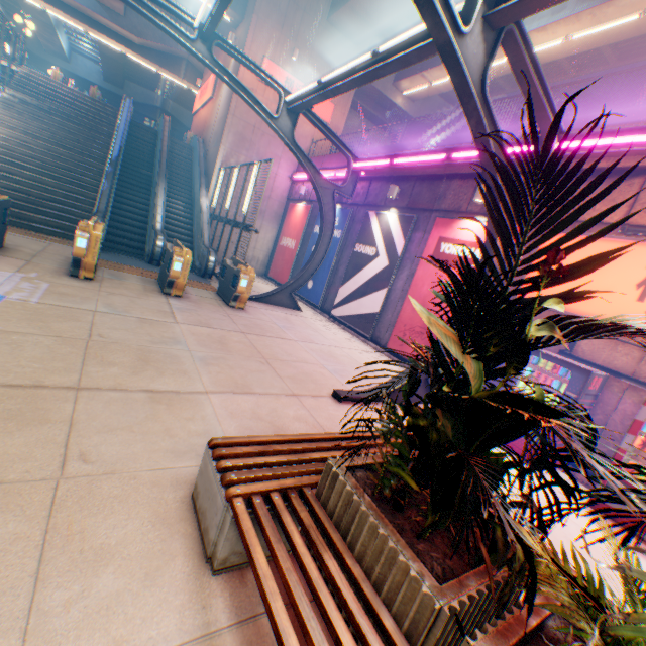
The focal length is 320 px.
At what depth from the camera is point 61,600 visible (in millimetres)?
1917

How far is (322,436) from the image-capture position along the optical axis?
3416 mm

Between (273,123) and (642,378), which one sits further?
(273,123)

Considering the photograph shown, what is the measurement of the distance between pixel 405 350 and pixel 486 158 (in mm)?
5636

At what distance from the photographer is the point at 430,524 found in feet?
6.83

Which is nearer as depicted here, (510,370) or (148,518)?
(510,370)

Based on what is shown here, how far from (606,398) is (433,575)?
6280 mm

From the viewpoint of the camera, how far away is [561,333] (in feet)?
7.13

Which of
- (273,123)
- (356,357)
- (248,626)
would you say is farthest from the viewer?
(273,123)

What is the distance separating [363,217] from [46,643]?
12.9m

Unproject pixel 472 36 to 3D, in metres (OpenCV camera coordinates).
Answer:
(2.22, -4.24, 4.79)

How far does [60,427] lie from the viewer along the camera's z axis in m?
3.18

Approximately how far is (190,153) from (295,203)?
7.61 m

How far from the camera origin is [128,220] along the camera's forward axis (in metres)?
13.9

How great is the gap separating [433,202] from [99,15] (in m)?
29.0

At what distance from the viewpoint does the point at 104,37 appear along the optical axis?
2434cm

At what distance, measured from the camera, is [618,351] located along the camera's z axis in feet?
19.9

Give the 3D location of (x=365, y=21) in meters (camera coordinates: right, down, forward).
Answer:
(2.13, -14.94, 16.02)

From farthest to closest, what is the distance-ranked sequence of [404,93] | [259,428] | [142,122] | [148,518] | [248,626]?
[142,122], [404,93], [259,428], [148,518], [248,626]

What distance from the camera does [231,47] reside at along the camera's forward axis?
917cm

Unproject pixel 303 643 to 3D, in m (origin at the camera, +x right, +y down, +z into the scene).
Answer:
(-0.13, 2.09, 2.11)

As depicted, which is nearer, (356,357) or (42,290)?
(42,290)

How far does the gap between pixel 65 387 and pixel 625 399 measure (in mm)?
8797
